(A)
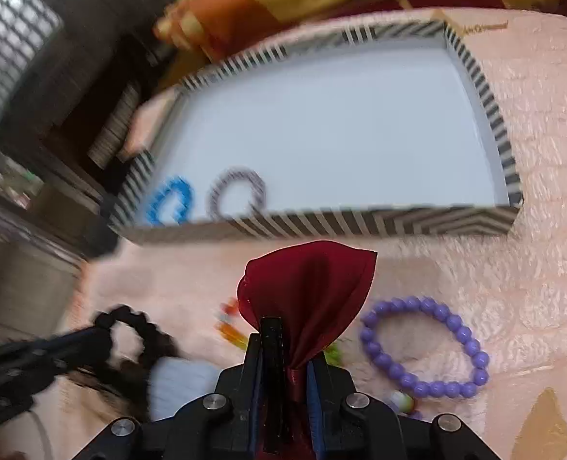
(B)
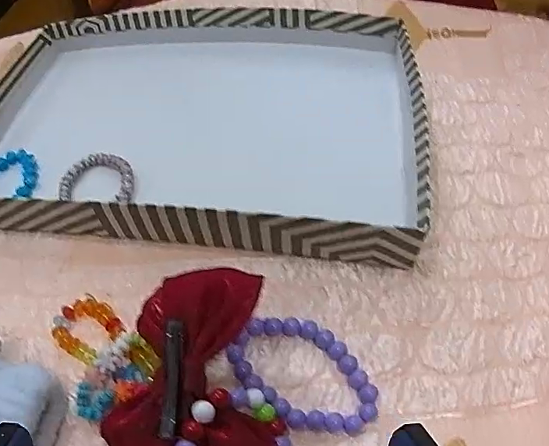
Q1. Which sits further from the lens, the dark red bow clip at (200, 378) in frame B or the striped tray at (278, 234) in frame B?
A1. The striped tray

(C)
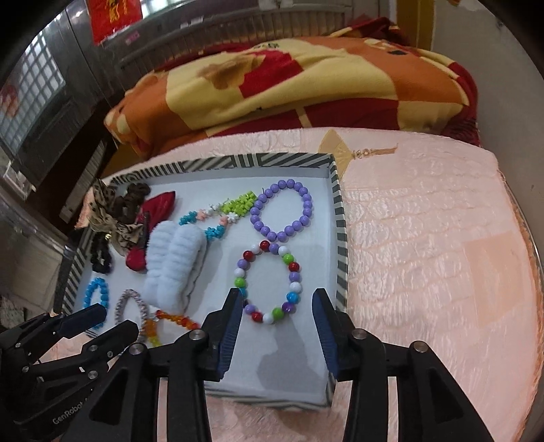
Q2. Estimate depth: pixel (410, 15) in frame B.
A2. Roughly 408 mm

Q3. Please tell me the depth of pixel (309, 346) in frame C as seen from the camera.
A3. Roughly 152 mm

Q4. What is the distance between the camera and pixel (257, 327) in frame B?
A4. Roughly 239 mm

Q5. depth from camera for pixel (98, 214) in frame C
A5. Roughly 219 mm

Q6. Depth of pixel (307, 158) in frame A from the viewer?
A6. Roughly 236 mm

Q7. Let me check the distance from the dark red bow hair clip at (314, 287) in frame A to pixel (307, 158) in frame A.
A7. Roughly 153 mm

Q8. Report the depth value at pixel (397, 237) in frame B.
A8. Roughly 238 mm

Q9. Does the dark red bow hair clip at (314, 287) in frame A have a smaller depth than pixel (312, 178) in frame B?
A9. Yes

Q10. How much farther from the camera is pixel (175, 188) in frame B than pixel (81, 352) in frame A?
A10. 172 mm

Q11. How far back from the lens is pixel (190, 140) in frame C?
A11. Roughly 264 mm

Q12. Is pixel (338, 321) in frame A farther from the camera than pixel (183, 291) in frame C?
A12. No

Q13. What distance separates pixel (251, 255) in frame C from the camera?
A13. Roughly 191 mm

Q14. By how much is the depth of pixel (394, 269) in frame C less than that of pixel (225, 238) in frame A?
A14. 56 mm

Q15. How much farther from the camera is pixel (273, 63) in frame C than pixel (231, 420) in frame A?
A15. 130 mm

